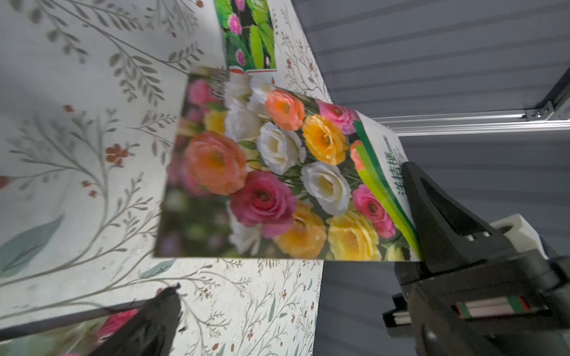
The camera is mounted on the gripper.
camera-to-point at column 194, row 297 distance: 21.2 cm.
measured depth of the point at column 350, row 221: 12.4 cm.
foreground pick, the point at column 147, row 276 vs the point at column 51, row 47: The point at column 51, row 47.
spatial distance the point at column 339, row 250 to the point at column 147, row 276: 14.3 cm.
